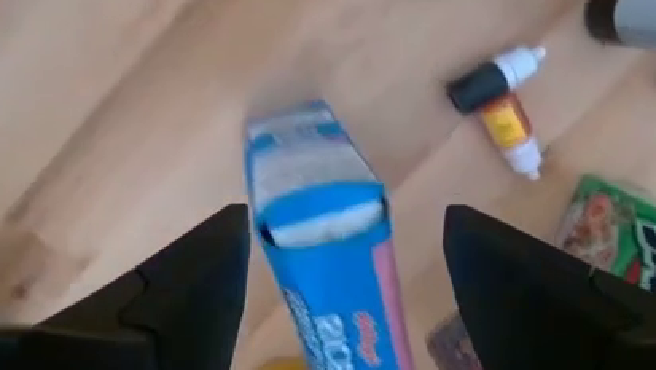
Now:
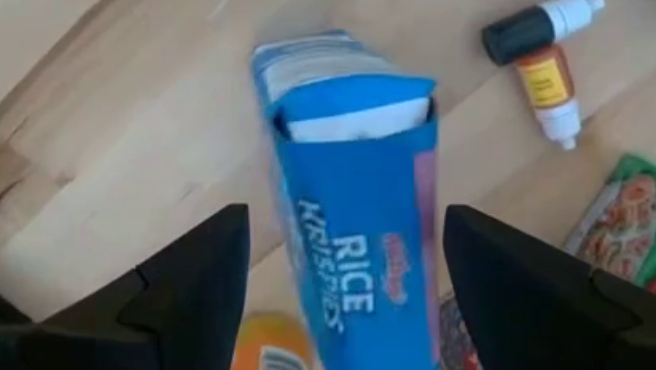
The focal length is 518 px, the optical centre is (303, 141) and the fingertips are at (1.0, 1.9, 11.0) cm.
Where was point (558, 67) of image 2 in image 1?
[514, 112]
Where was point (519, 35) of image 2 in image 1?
[478, 88]
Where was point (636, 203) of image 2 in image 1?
[598, 219]
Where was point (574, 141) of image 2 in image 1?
[537, 172]
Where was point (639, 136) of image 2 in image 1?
[593, 158]
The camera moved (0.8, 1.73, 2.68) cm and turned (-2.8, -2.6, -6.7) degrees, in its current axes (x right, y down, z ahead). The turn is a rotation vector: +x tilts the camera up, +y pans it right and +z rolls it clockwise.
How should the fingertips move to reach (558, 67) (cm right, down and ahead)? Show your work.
In image 1: (514, 112)
Lens distortion: small
Without the rotation = (514, 112) rotated by (2.8, 2.6, 6.7) degrees = (546, 113)
Parallax in y = 113 - 67 = 46 px
Pixels from centre = 113 - 141 = -28 px
Depth = (focal length * move down - pixels from centre * move ahead) / parallax = (518 * 1.73 - (-28) * 2.68) / 46 = (896.14 - (-75.04)) / 46 = 971.18 / 46 = 21.1 cm
Right of the camera = (x - centre x) * depth / focal length = (558 - 303) * 21.1 / 518 = 10.4 cm
Down from the camera = (y - centre y) * depth / focal length = (67 - 141) * 21.1 / 518 = -3.0 cm
From the fingertips = (right, down, depth) - fingertips = (10.4, -3.0, 21.1) - (1.0, 1.9, 11.0) = (9.4, -4.9, 10.1) cm
Would closing now pinch that exact spot? no
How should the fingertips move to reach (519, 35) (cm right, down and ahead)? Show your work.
In image 1: (478, 88)
Lens distortion: small
Without the rotation = (478, 88) rotated by (2.8, 2.6, 6.7) degrees = (512, 84)
Parallax in y = 84 - 35 = 49 px
Pixels from centre = 84 - 141 = -57 px
Depth = (focal length * move down - pixels from centre * move ahead) / parallax = (518 * 1.73 - (-57) * 2.68) / 49 = (896.14 - (-152.76)) / 49 = 1048.9 / 49 = 21.4 cm
Right of the camera = (x - centre x) * depth / focal length = (519 - 303) * 21.4 / 518 = 8.9 cm
Down from the camera = (y - centre y) * depth / focal length = (35 - 141) * 21.4 / 518 = -4.4 cm
From the fingertips = (right, down, depth) - fingertips = (8.9, -4.4, 21.4) - (1.0, 1.9, 11.0) = (7.9, -6.3, 10.4) cm
Would closing now pinch that exact spot? no
